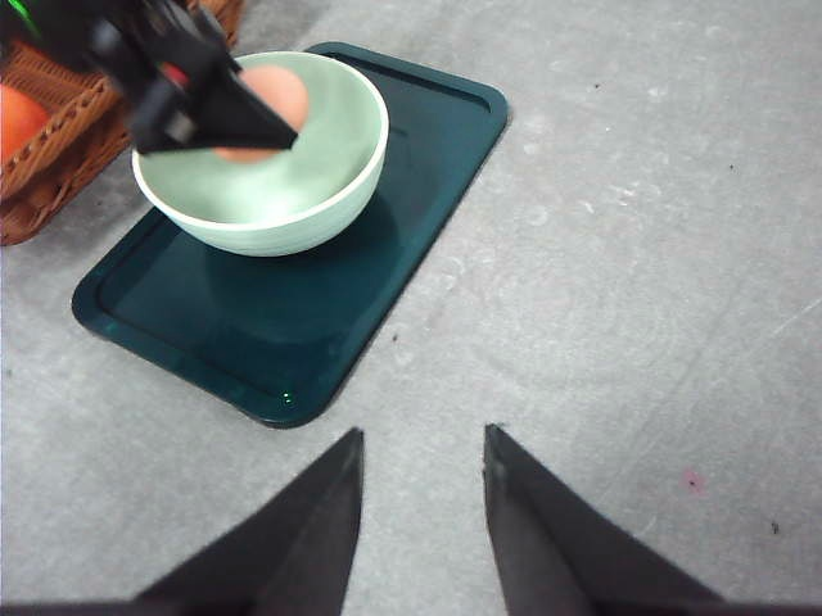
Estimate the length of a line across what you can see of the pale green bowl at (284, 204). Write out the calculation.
Physical span ≈ 12.9 cm
Opposite edges: (191, 233), (365, 78)
Apparent span = √((365 - 191)² + (233 - 78)²) = 233 px
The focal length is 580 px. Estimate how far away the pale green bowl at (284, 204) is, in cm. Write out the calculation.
Distance = focal length · physical span / apparent span = 580 · 12.9 / 233 = 32.1 cm
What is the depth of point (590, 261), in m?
0.332
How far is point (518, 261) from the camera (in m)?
0.334
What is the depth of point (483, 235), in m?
0.344
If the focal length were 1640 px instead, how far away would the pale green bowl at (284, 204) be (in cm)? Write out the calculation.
Distance = focal length · physical span / apparent span = 1640 · 12.9 / 233 = 90.8 cm
